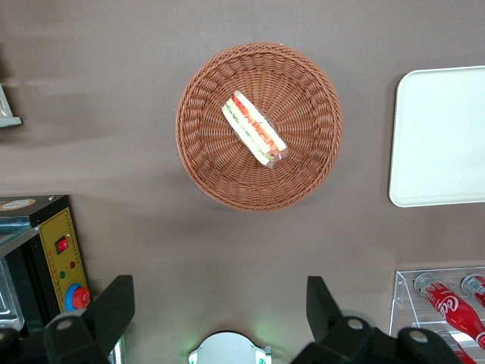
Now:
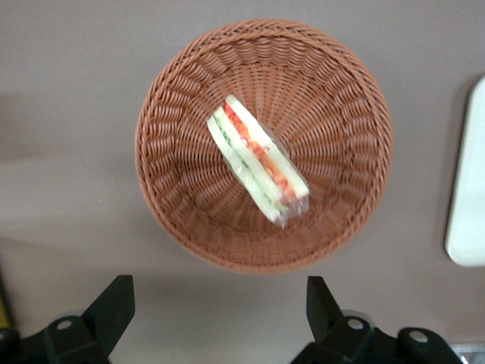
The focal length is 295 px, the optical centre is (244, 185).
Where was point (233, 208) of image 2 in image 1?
[239, 168]
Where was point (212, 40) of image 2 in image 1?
[225, 56]
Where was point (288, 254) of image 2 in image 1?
[277, 198]
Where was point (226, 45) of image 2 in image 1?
[234, 58]
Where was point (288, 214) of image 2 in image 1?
[274, 161]
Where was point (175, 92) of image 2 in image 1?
[201, 89]
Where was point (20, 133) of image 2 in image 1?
[93, 119]
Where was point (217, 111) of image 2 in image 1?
[228, 101]
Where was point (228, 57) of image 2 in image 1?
[235, 65]
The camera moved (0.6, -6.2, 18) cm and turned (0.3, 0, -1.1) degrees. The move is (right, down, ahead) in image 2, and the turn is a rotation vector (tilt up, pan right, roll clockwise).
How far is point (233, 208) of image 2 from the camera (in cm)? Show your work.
Same point in image 1: (239, 168)
Lens distortion: small
With the camera's turn undone = (239, 168) rotated by (-0.3, 0, 1.1) degrees = (239, 169)
Parallax in y = 169 − 208 = -39 px
Pixels from centre = 169 − 185 = -16 px
Depth = (focal length × move down − pixels from centre × move ahead) ÷ parallax = (295 × (-6.2) − (-16) × 18) ÷ (-39) = (-1829 − (-288)) ÷ (-39) = -1541 ÷ (-39) = 39.5 cm
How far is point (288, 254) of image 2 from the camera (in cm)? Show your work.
Same point in image 1: (277, 198)
Lens distortion: small
With the camera's turn undone = (277, 198) rotated by (-0.3, 0, 1.1) degrees = (277, 200)
Parallax in y = 200 − 254 = -54 px
Pixels from centre = 200 − 185 = 15 px
Depth = (focal length × move down − pixels from centre × move ahead) ÷ parallax = (295 × (-6.2) − 15 × 18) ÷ (-54) = (-1829 − 270) ÷ (-54) = -2099 ÷ (-54) = 38.9 cm
